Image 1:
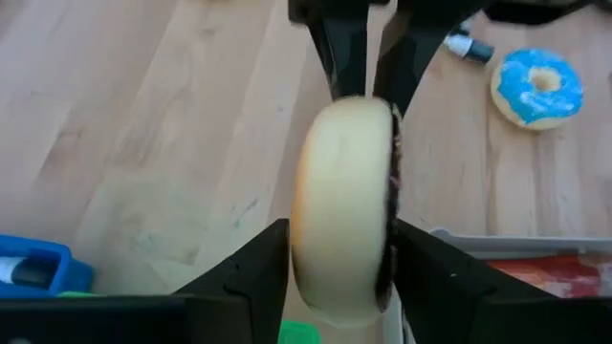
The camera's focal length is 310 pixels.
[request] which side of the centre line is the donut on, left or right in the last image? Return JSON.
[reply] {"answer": "right"}
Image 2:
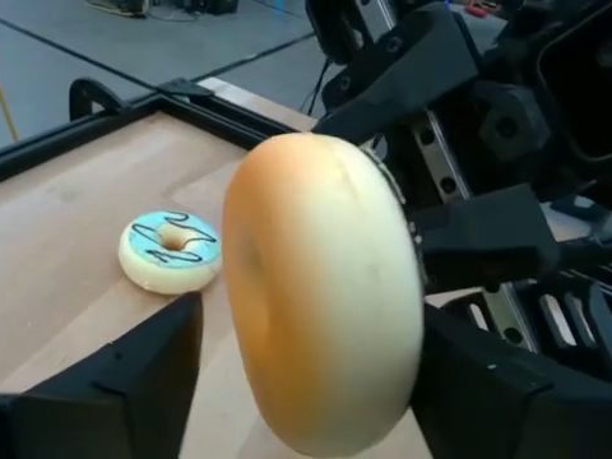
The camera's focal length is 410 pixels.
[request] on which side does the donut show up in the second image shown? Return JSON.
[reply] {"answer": "left"}
